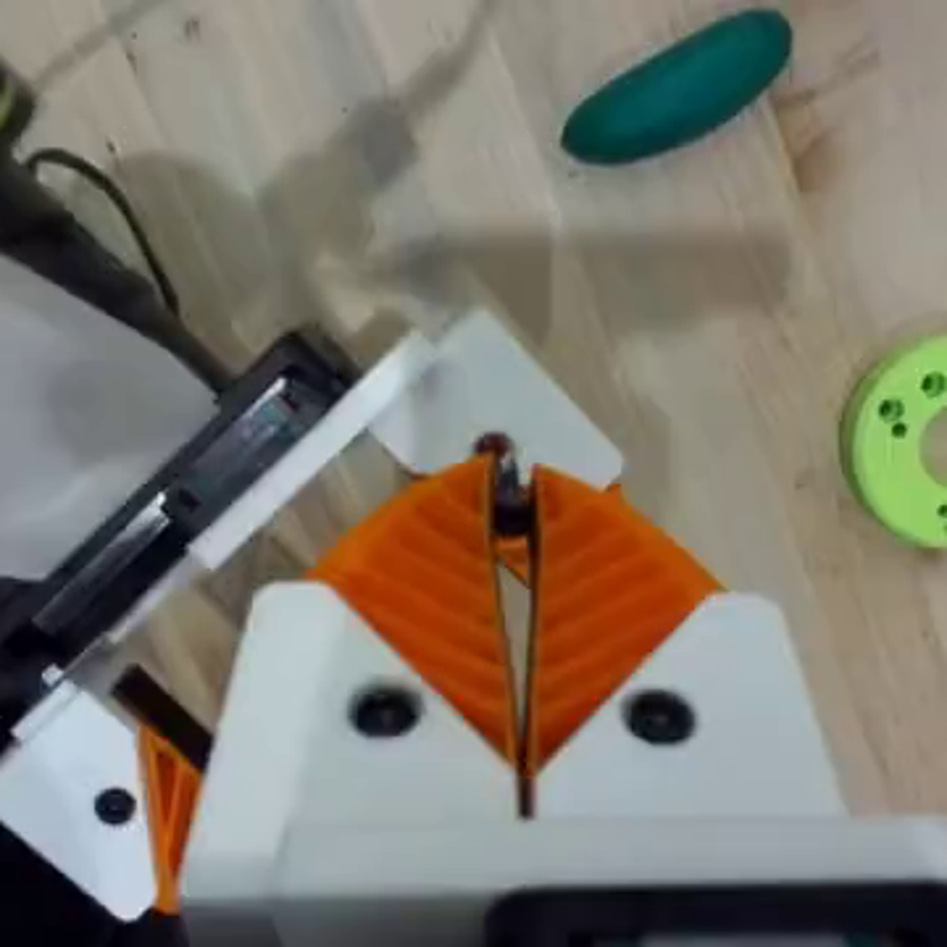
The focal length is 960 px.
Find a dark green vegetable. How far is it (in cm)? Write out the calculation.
Location: (677, 88)
Edge pixels: (658, 54), (704, 136)
Apparent size = sqrt((704 - 658)**2 + (136 - 54)**2) = 94 px
Actual size ~ 3.4 cm
Depth = focal length * actual size / apparent size = 960 * 3.4 / 94 = 34.7 cm
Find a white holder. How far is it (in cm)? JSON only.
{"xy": [445, 382], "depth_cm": 22.4}
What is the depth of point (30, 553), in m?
0.197
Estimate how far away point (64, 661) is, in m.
0.229
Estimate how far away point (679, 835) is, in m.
0.107
